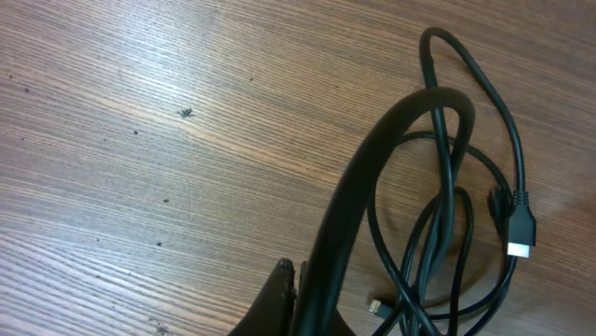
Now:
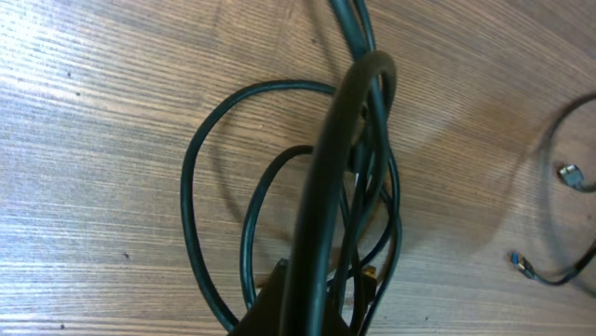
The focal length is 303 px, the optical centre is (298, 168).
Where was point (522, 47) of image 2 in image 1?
out of view
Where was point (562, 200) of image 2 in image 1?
out of view
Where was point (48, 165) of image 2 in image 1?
[282, 211]
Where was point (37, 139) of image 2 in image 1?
[280, 195]
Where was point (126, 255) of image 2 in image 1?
hidden
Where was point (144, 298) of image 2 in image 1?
hidden
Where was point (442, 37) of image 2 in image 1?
[579, 134]
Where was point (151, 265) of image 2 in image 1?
hidden
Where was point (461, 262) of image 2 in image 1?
out of view
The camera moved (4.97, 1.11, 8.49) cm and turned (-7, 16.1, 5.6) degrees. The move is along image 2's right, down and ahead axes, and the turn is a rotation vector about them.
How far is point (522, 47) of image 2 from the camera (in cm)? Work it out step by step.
Same point in image 1: out of view, so can't triangulate
Depth by eye ≈ 24.0 cm
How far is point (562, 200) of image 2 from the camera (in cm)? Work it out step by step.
Same point in image 1: out of view, so can't triangulate
Depth by eye ≈ 30.6 cm
